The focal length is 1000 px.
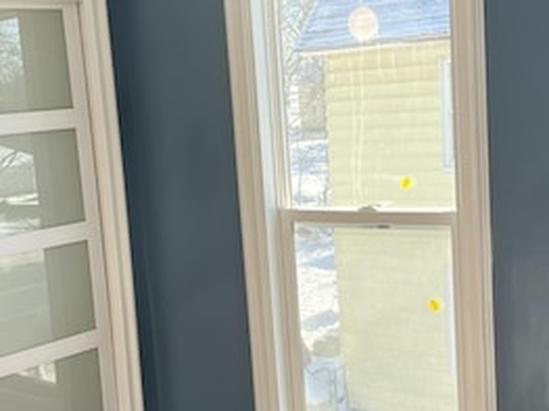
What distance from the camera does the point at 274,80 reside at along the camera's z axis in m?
3.31

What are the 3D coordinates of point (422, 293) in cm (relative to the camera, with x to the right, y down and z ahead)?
(45, 27, 309)

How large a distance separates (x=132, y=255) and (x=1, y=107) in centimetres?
75

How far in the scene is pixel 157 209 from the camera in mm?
3641

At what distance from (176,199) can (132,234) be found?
0.78 ft

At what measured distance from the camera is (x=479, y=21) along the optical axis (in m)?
2.79

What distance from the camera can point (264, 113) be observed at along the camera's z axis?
10.8 ft

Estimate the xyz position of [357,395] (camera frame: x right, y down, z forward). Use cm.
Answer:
(27, 62, 328)

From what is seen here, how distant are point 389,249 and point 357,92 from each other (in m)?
0.49

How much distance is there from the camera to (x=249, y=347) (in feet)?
11.3

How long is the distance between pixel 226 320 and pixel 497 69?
1304mm

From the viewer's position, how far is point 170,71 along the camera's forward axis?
3504mm

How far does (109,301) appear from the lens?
142 inches

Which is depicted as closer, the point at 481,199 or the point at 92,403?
the point at 481,199

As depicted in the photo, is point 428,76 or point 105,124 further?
point 105,124

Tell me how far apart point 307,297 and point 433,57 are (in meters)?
0.89

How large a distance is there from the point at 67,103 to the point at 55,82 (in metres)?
0.08

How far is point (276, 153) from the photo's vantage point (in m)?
3.35

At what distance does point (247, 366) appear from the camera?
347 centimetres

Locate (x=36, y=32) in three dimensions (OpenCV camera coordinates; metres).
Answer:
(-0.80, -0.58, 3.37)
